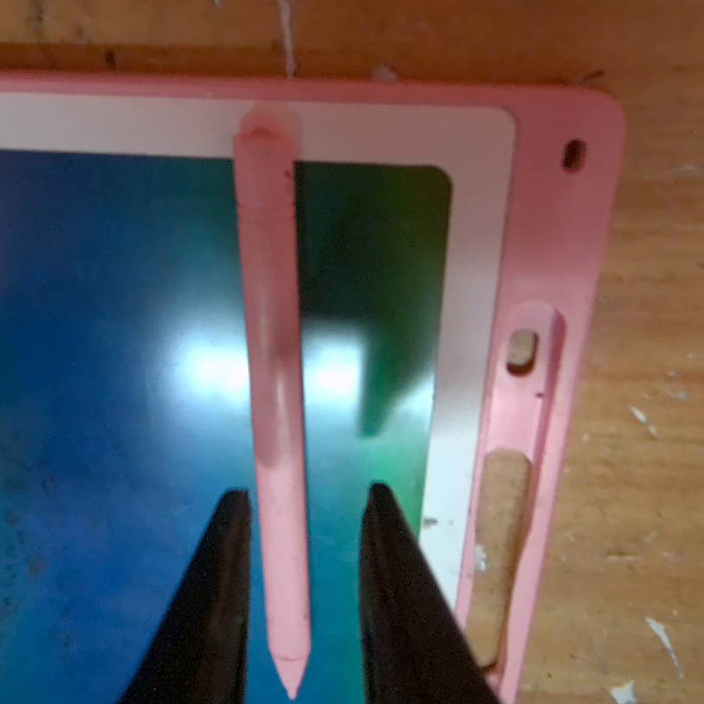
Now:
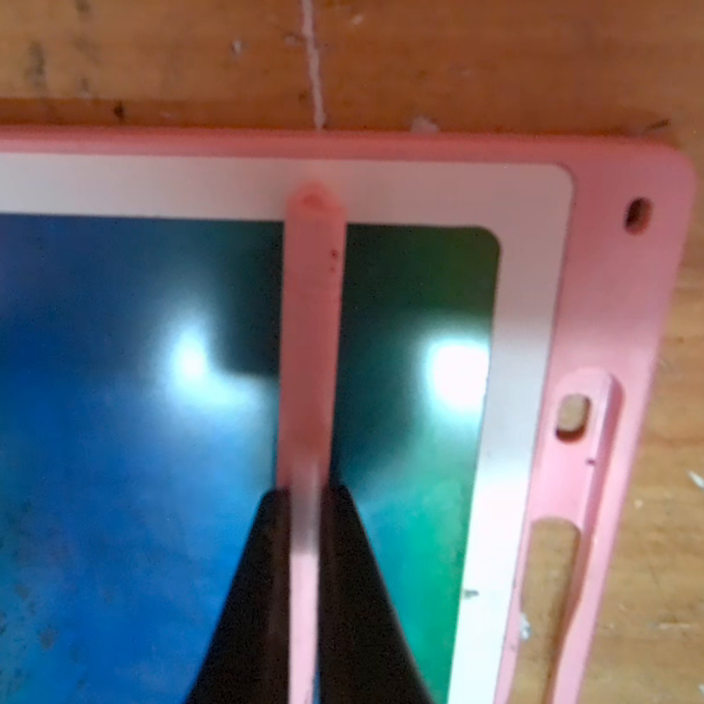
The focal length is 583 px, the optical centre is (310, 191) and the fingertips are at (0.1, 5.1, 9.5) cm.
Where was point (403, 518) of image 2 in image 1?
[368, 446]
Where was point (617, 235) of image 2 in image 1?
[556, 174]
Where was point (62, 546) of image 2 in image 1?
[51, 475]
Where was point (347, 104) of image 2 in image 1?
[315, 53]
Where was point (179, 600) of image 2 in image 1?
[158, 528]
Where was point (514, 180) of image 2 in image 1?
[462, 122]
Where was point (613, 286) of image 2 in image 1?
[553, 222]
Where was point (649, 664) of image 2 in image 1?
[598, 597]
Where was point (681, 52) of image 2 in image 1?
[613, 8]
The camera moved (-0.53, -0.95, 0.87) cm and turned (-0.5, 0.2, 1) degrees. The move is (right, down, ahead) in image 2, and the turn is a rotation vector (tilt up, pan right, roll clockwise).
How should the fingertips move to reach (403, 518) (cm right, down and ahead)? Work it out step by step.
Same point in image 1: (368, 446)
Lens distortion: small
Corrected for the turn = (368, 446) rotated by (0.5, -0.2, -1) degrees = (370, 439)
Shift in y = 439 - 518 = -79 px
Pixels from centre = 439 - 191 = 248 px
Depth = (focal length * move down - pixels from centre * move ahead) / shift = (583 * (-0.95) - 248 * 0.87) / (-79) = (-553.85 - 215.76) / (-79) = -769.61 / (-79) = 9.7 cm
Right of the camera ≈ 1.6 cm
Down from the camera ≈ 5.1 cm
From the fingertips = (right, down, depth) - fingertips = (1.6, 5.1, 9.7) - (0.1, 5.1, 9.5) = (1.5, 0.0, 0.2) cm
Between the fingers? yes
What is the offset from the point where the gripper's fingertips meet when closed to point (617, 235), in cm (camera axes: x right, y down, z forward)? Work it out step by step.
Same point in image 1: (556, 174)
Lens distortion: small
Corrected for the turn = (556, 174) rotated by (0.5, -0.2, -1) degrees = (553, 165)
Shift in y = 165 - 235 = -70 px
Pixels from centre = 165 - 191 = -26 px
Depth = (focal length * move down - pixels from centre * move ahead) / shift = (583 * (-0.95) - (-26) * 0.87) / (-70) = (-553.85 - (-22.62)) / (-70) = -531.23 / (-70) = 7.6 cm
Right of the camera = (x - centre x) * depth / focal length = (617 - 310) * 7.6 / 583 = 4.0 cm
Down from the camera = (y - centre y) * depth / focal length = (235 - 191) * 7.6 / 583 = 0.6 cm
From the fingertips = (right, down, depth) - fingertips = (4.0, 0.6, 7.6) - (0.1, 5.1, 9.5) = (3.9, -4.5, -1.9) cm
Between the fingers? no
